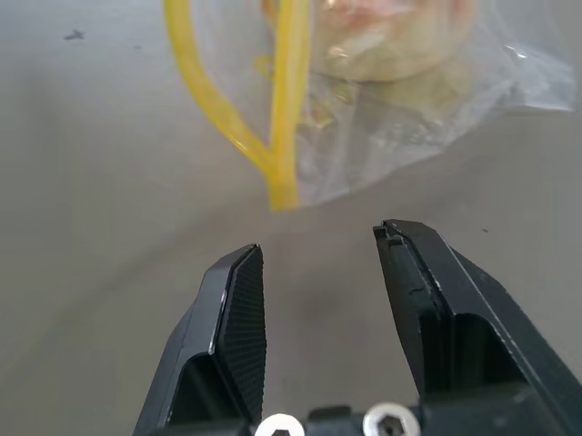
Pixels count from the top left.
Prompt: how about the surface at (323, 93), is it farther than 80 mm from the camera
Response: Yes

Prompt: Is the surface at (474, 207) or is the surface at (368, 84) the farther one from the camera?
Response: The surface at (368, 84)

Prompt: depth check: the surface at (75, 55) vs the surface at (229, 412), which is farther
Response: The surface at (75, 55)

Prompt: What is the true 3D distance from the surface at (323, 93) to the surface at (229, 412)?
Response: ~121 mm

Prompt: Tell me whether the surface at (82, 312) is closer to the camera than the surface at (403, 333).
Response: No

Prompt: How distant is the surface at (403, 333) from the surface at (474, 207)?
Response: ~74 mm

